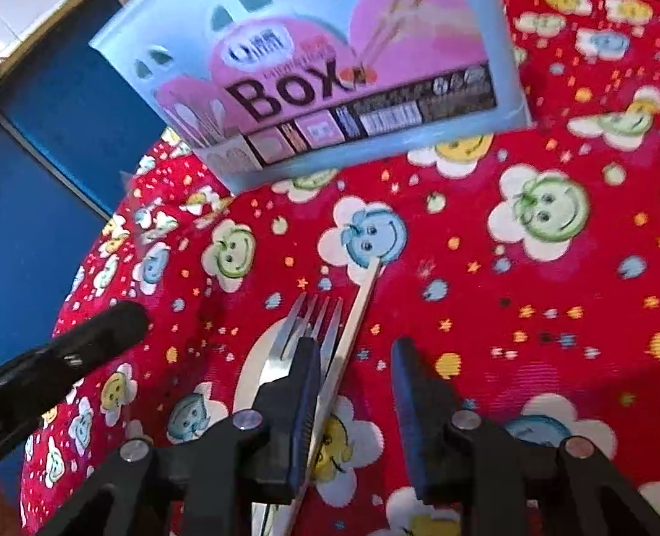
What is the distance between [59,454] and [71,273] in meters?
0.434

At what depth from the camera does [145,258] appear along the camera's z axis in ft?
0.790

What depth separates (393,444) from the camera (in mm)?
114

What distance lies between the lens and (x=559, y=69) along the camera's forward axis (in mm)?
169

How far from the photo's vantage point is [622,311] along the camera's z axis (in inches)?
3.72

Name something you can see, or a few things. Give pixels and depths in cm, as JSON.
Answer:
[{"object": "white spoon", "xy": [253, 374], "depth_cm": 14.7}, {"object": "chopstick", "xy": [354, 322], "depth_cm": 14.3}]

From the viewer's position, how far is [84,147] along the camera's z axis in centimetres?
51.1

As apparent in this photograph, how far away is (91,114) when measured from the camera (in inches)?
19.80

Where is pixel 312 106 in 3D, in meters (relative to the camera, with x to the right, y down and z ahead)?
(-0.008, -0.072, 0.159)

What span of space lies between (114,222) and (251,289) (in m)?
0.255

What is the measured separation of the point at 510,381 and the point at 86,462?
0.241 metres

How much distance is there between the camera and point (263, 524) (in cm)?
11.7

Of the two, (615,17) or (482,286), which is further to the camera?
(615,17)

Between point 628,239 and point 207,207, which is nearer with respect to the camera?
point 628,239

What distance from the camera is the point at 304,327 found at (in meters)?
0.152

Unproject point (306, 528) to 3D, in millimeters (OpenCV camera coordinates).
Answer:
(-10, 92, 111)

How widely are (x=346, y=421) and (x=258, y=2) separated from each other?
0.518 feet

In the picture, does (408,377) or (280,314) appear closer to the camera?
(408,377)
